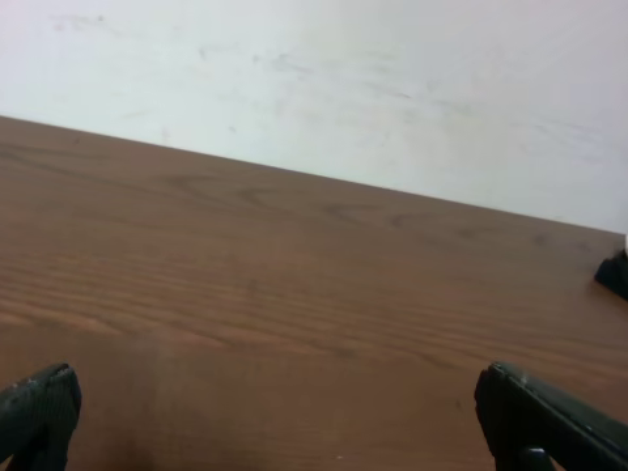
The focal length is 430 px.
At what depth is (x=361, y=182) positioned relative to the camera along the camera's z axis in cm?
66.4

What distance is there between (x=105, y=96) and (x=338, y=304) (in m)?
0.40

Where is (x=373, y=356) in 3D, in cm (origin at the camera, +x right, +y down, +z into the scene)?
(4.8, 9.9, 35.1)

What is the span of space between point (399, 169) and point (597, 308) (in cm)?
31.0

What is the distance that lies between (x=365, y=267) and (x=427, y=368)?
13.4 centimetres

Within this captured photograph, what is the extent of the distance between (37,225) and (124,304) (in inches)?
5.08

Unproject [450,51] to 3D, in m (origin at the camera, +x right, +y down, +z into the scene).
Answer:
(0.180, -0.244, 0.578)

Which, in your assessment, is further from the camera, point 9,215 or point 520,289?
point 520,289

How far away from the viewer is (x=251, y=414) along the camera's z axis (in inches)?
10.70

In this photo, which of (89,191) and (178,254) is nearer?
(178,254)

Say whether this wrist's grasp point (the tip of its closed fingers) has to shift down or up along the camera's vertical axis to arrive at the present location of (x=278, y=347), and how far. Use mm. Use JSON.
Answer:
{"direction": "down", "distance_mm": 53}

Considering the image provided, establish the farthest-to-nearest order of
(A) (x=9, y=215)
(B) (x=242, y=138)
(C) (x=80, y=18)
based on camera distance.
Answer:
(B) (x=242, y=138), (C) (x=80, y=18), (A) (x=9, y=215)

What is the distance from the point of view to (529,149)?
0.68 metres

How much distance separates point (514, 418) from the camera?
85 mm

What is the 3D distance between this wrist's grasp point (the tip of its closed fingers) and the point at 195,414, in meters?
0.19

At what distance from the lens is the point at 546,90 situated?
2.074ft

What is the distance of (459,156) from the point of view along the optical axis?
666 millimetres

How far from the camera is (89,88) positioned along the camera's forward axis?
0.52m

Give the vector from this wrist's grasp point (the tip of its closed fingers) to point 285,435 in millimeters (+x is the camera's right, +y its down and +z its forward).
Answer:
(-10, 92, 172)

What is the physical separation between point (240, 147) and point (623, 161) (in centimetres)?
61.7

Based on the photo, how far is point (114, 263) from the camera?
0.35 metres

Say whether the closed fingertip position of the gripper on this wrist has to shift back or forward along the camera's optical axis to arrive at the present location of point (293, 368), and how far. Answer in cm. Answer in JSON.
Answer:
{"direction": "forward", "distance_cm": 22.1}

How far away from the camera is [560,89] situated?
63.5 centimetres

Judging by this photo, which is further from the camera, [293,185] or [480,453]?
[293,185]

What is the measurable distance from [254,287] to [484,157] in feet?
1.52

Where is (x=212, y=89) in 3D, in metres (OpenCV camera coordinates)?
(-0.134, -0.192, 0.549)

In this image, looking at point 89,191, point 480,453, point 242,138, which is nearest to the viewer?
point 480,453
